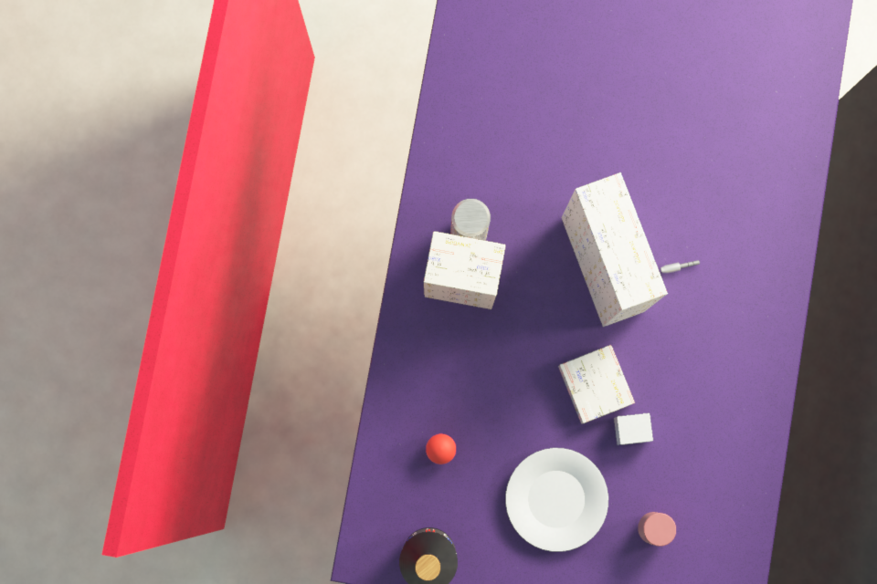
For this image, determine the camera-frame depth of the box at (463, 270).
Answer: 1.98 m.
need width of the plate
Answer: 0.14 m.
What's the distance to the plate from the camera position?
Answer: 2.10 m.
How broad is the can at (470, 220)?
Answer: 0.05 m.
